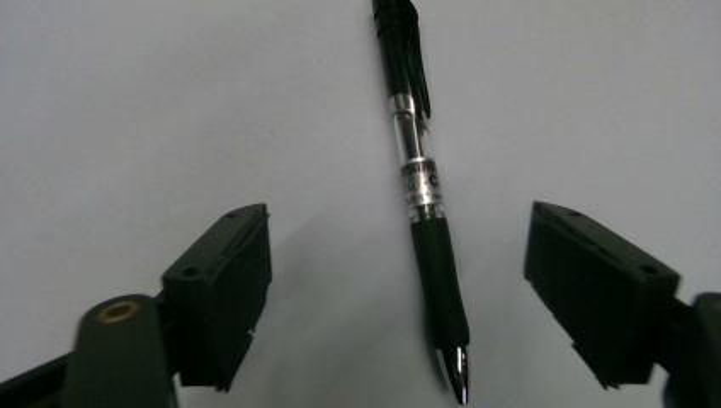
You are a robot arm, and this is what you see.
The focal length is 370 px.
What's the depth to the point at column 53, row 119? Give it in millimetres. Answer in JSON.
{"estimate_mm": 132}
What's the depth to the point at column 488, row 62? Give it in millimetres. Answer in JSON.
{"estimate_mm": 142}
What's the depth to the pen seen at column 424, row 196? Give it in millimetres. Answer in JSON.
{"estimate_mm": 122}
